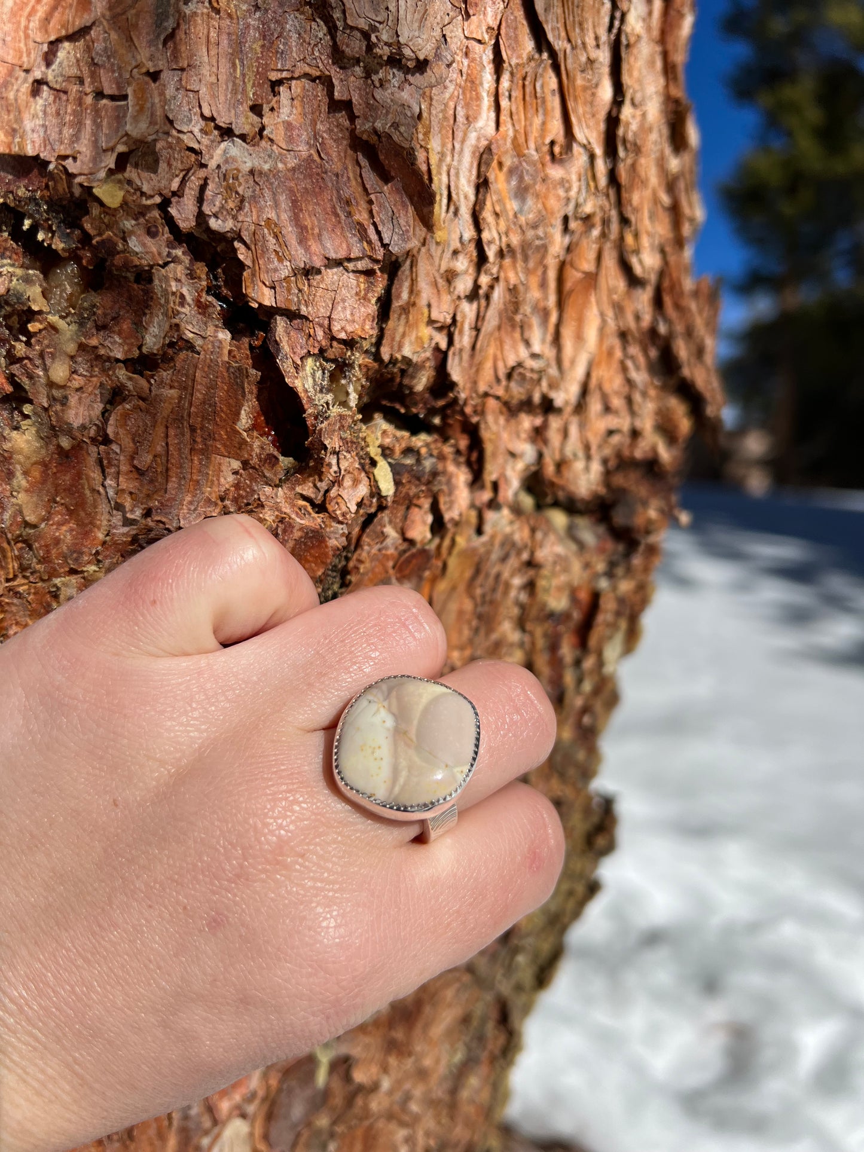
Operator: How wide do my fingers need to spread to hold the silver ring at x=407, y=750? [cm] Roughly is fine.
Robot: 2 cm
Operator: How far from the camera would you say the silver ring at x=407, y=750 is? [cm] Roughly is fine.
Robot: 14 cm
